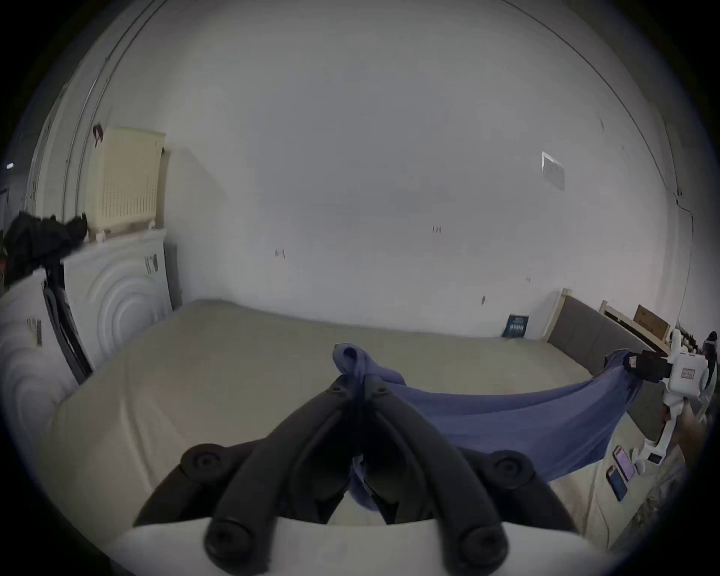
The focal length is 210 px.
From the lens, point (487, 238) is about 33.3 in away.
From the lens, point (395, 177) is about 30.0 in away.
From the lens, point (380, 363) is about 26.9 in away.
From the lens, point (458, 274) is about 35.5 in away.
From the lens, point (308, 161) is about 28.8 in away.
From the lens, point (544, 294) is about 37.4 in away.
